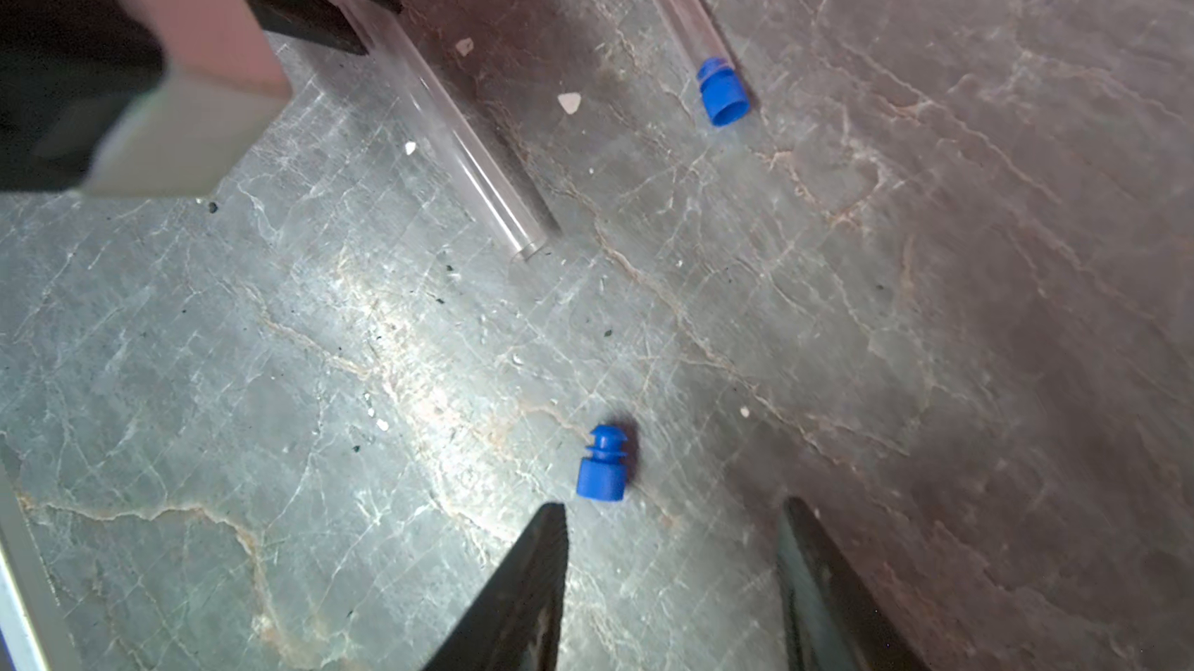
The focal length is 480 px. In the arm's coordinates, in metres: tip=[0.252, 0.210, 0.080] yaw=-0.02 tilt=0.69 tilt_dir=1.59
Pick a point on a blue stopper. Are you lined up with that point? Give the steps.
Blue stopper: pixel (601, 479)
Going straight down, the gripper lands at: (676, 473)
Gap right in the picture ≈ -0.023 m
Gap up in the picture ≈ 0.000 m
Picture right, in the arm's axes = (cos(yaw), sin(yaw)) = (cos(-0.02), sin(-0.02)) = (1.000, -0.020)
Picture up, in the arm's axes = (-sin(yaw), cos(yaw)) = (0.020, 1.000)
Move = gap right * picture right + gap up * picture up = -0.023 * (1.000, -0.020) + 0.000 * (0.020, 1.000) = (-0.023, 0.000) m
Goal = tip + move = (0.252, 0.210) + (-0.023, 0.000) = (0.229, 0.210) m
Length of the move = sqrt((-0.023)^2 + 0.000^2) = 0.023 m
Lined up (within 0.02 m)? 0.023 >= 0.02, so no
